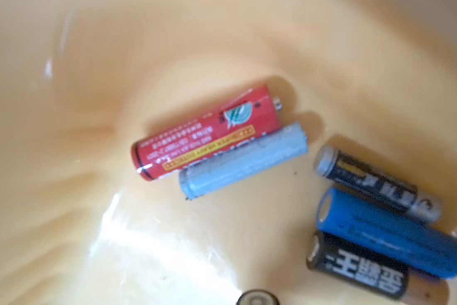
Input: I'd like the distance from the camera to the red battery at <239, 122>. I need it in cm.
Output: I'd estimate 8.3 cm.
Input: Length of the red battery at <239, 122> (longest side) (cm)?
Output: 4.8 cm, roughly.
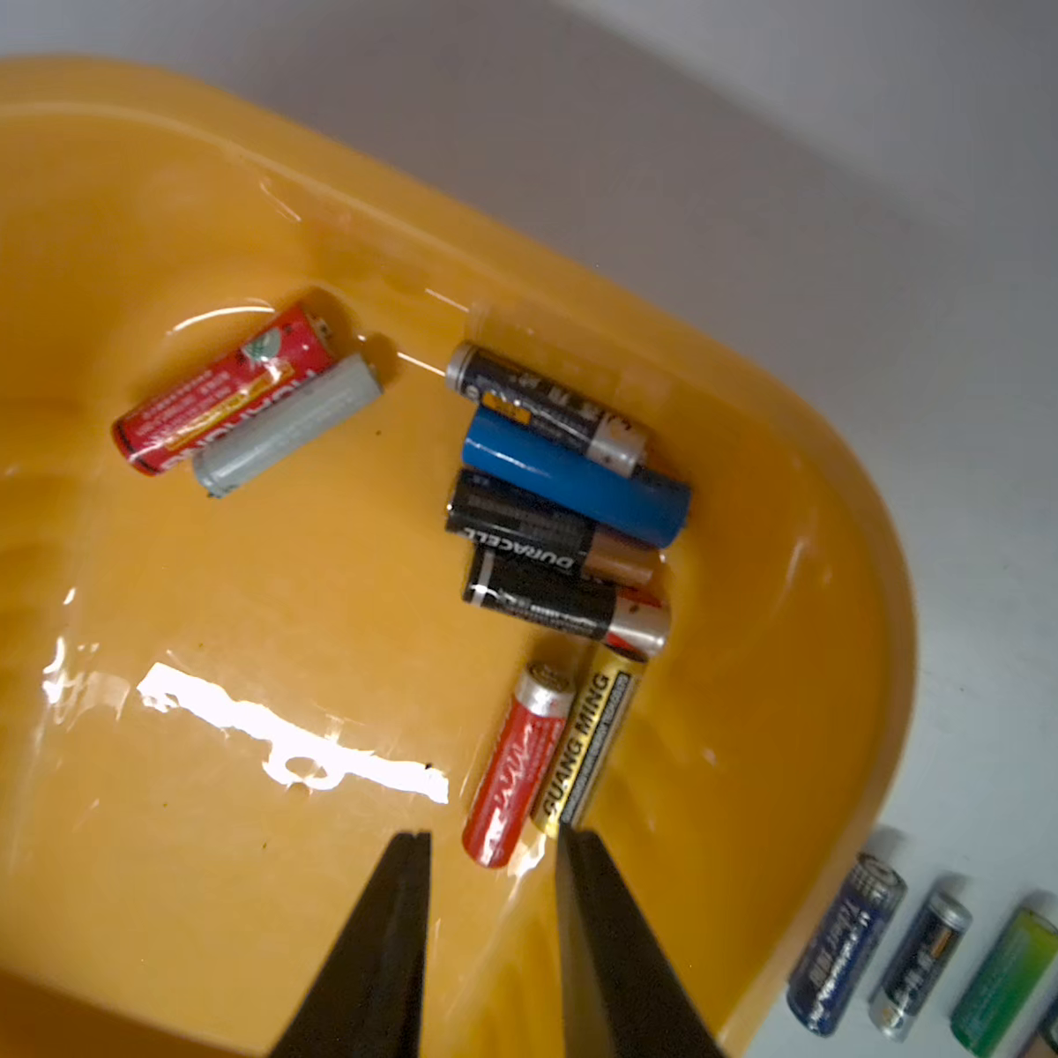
Input: I'd like the distance from the camera to the dark blue battery at <860, 912>. I need it in cm.
Output: I'd estimate 16.1 cm.
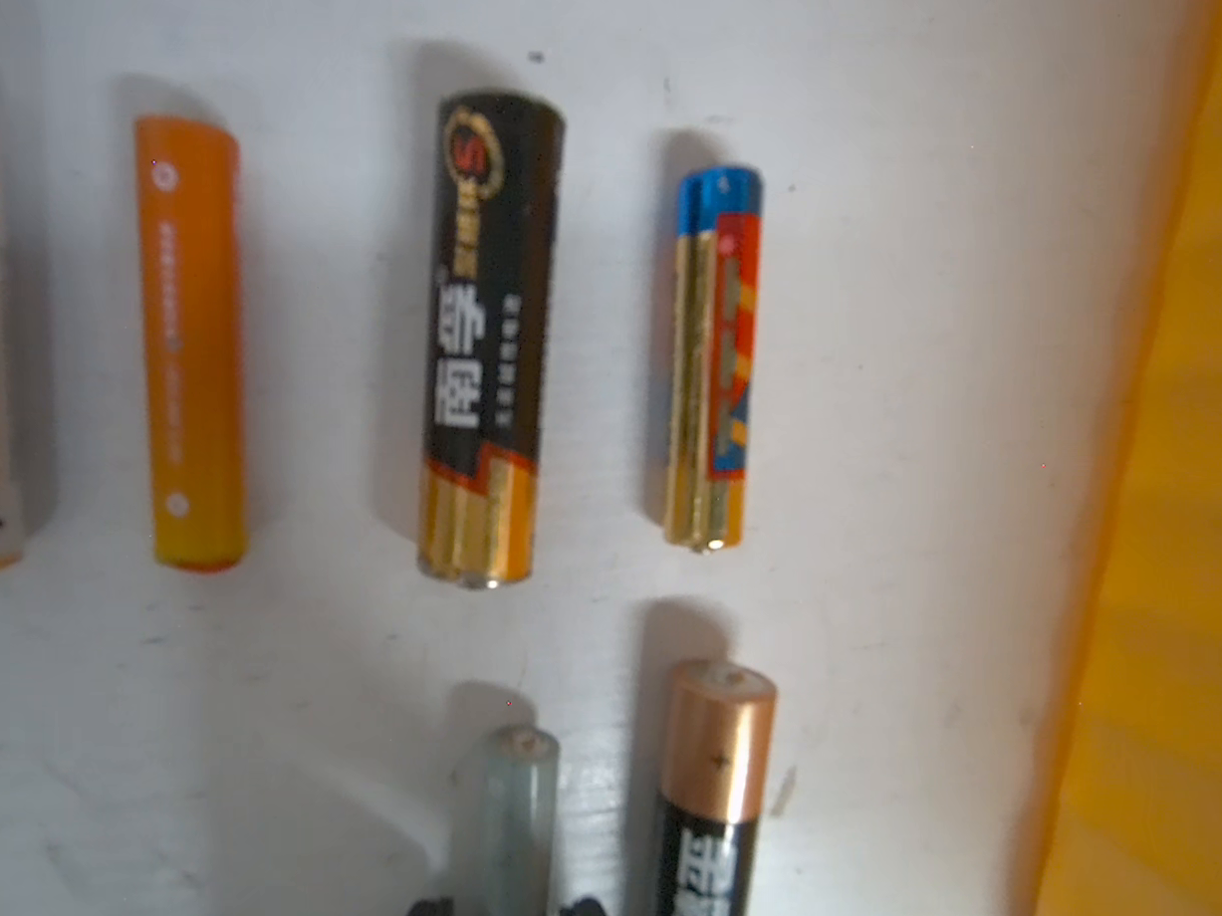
Input: I'd like the distance from the camera to the slim grey battery at <516, 752>. I need it in cm.
Output: I'd estimate 8.9 cm.
